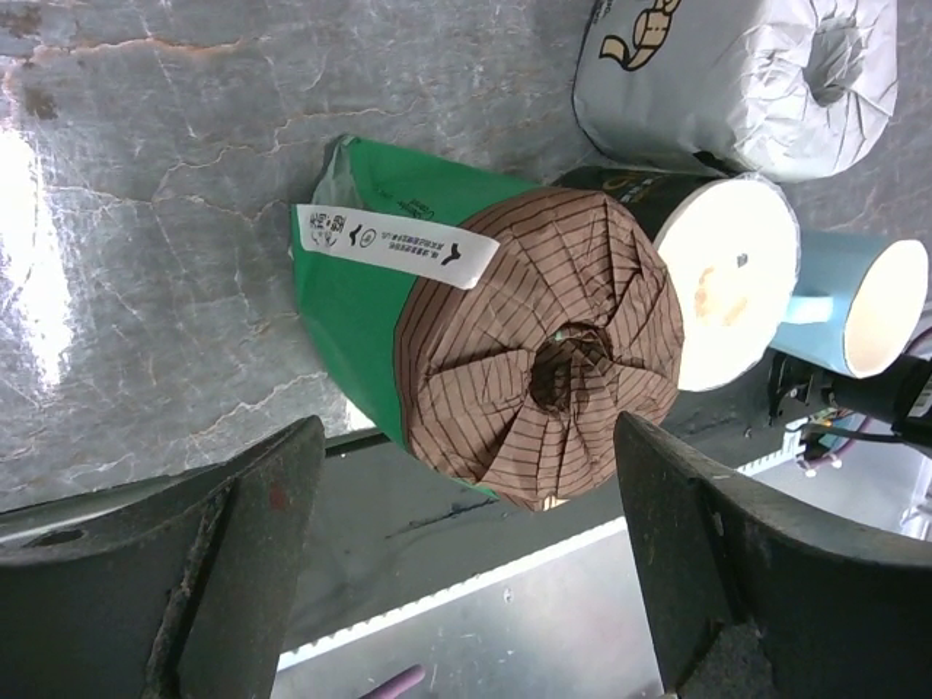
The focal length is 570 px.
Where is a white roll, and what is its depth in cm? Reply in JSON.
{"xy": [775, 88], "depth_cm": 22.7}
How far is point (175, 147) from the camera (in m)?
0.227
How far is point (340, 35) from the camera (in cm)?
24.4
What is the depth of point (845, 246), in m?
0.323
